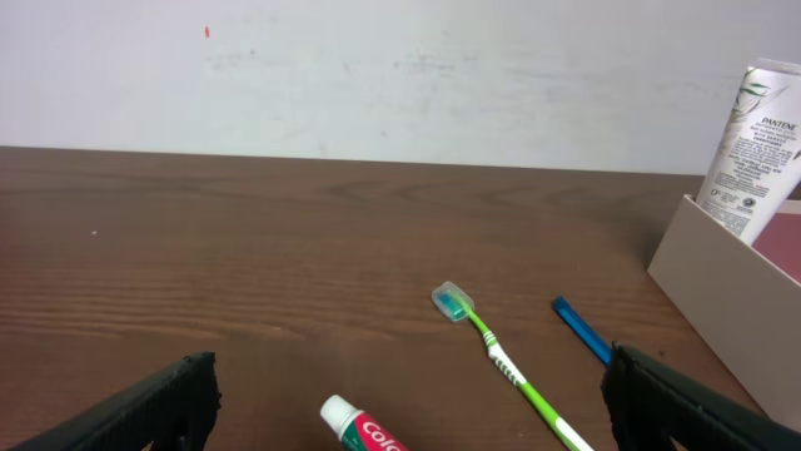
**Counting sideways only, which of the tube at (752,179) or the toothbrush at (454,305) sits farther from the right side of the frame?**
the toothbrush

**Seen from the camera, in which direction would pushing the tube at (752,179) sideways first bring it nearer to the toothbrush at (454,305): right or left?**
left

